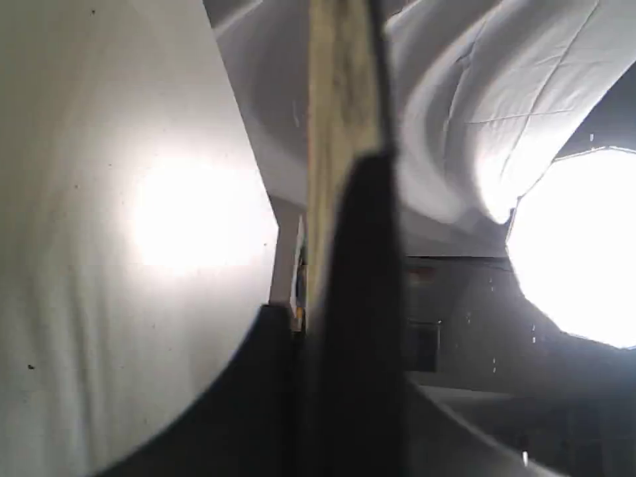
### Between the many-sided studio light seen at (613,244) and pixel (452,150), how far is it?
About 3.2 ft.

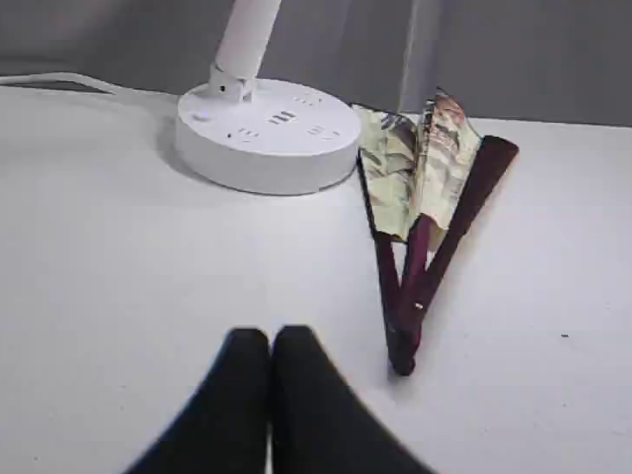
### Between pixel (531,345) and the fan seen at (423,214), how far is it?
About 0.4 ft.

